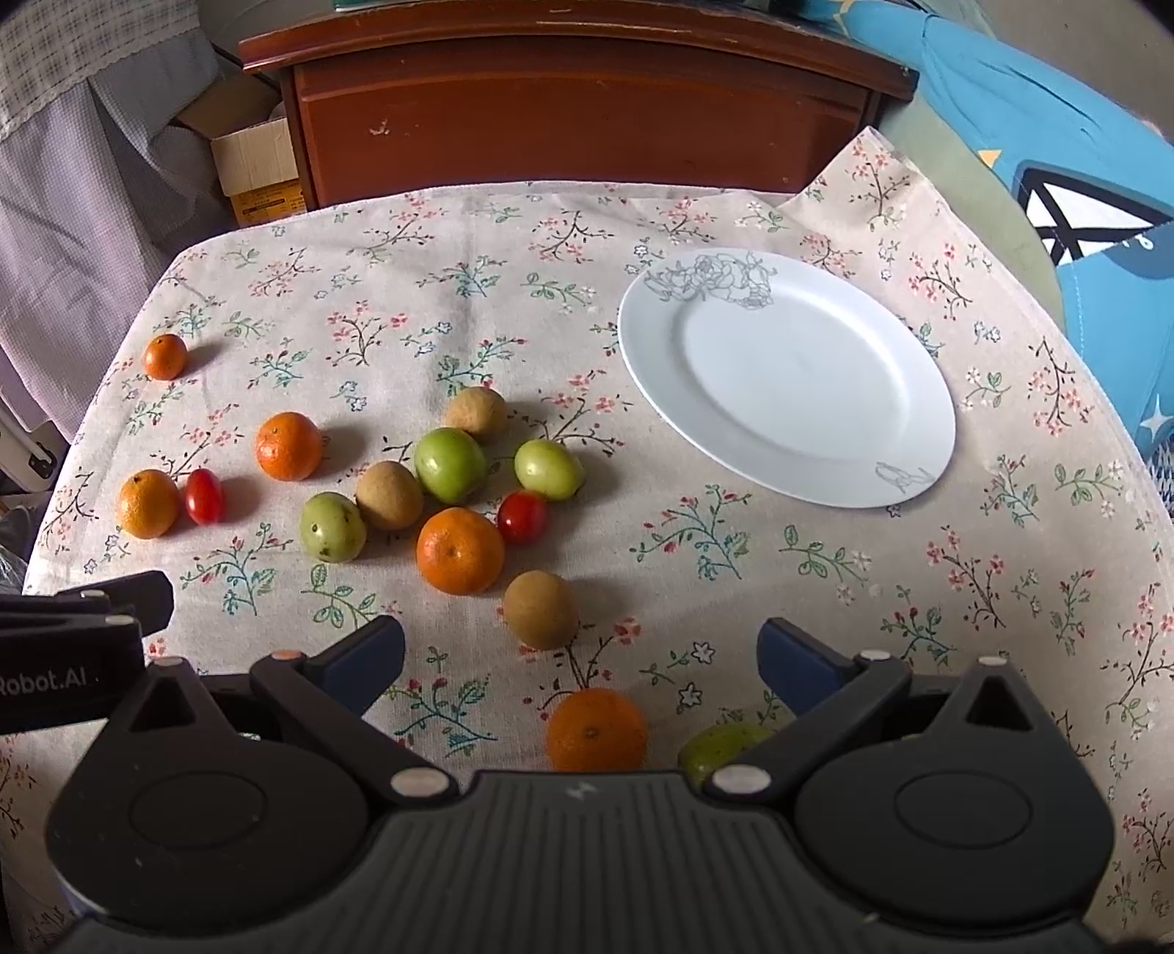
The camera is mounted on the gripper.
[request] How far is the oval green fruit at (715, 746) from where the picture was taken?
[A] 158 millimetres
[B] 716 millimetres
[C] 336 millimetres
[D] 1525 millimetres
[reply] [A] 158 millimetres
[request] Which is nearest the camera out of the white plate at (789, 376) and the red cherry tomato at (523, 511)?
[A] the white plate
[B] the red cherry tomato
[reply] [B] the red cherry tomato
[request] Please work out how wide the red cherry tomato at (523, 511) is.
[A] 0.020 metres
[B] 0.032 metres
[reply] [A] 0.020 metres
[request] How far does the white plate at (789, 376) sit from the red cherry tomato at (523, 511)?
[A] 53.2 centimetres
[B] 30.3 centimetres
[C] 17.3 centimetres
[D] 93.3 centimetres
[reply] [C] 17.3 centimetres
